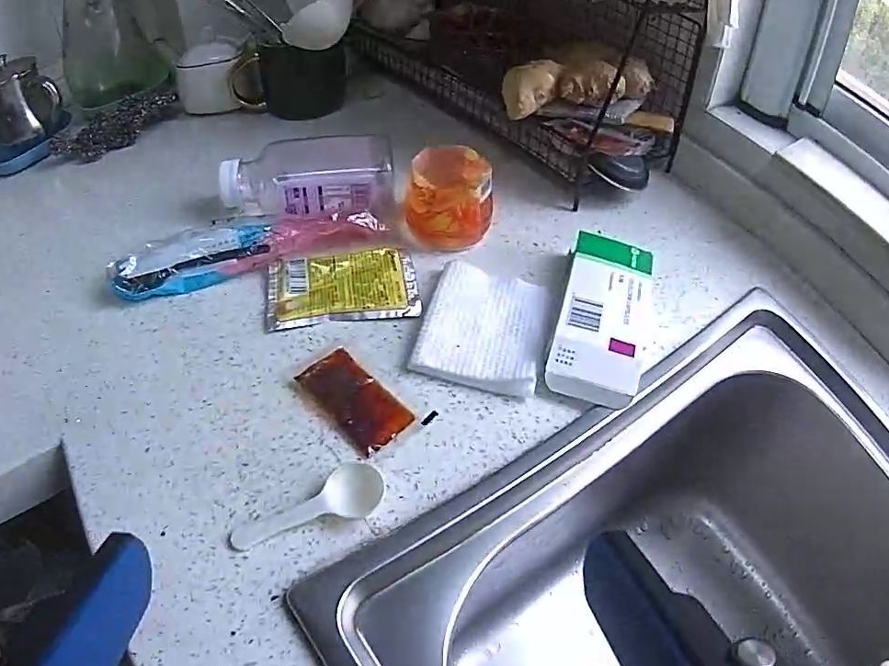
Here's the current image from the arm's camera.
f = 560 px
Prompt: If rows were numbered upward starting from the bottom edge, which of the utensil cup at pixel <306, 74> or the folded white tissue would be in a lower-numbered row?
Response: the folded white tissue

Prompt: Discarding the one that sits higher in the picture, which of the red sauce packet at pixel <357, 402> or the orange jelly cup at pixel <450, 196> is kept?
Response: the red sauce packet

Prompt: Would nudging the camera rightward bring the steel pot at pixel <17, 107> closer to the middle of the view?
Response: no

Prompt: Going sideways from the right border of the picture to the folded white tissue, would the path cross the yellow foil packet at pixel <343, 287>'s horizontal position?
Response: no

